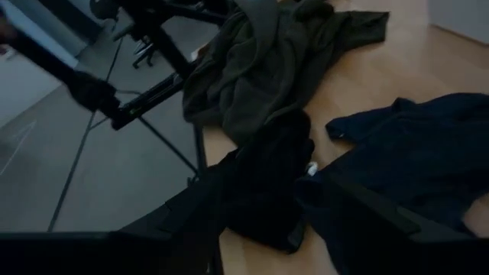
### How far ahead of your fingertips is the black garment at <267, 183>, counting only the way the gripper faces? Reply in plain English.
To be level with the black garment at <267, 183>, the gripper must still advance 17.8 cm.

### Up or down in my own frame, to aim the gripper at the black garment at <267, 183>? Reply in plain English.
In the tool frame, pointing straight at the black garment at <267, 183> requires the gripper to move down.

